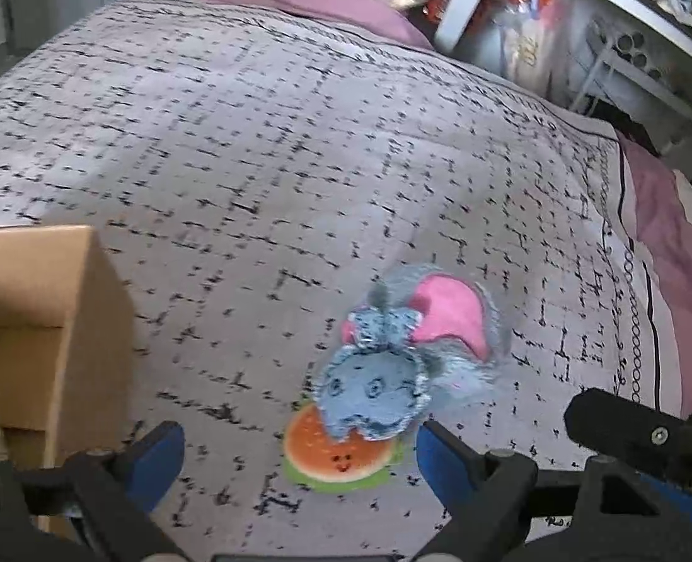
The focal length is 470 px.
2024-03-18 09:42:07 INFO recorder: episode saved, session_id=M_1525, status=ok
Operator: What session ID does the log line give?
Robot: The session ID is M_1525.
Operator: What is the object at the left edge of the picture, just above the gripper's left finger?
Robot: It is an open cardboard box.
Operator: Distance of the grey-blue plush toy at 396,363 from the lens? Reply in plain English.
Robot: 0.220 metres or so.
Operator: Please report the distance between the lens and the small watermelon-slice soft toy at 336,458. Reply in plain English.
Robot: Estimated at 0.219 metres.
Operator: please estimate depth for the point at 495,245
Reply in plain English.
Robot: It's 0.378 metres away.
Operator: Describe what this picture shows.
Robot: A gripper with black and blue fingers is held over a white bedspread with dark markings, where a grey-blue and pink plush toy lies against a smiling orange and green fruit-slice toy, with an open cardboard box to the left.
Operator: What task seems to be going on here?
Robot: The gripper seems to be reaching to pick up one of the soft toys on the bed.
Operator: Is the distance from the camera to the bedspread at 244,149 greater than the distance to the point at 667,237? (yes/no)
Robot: No.
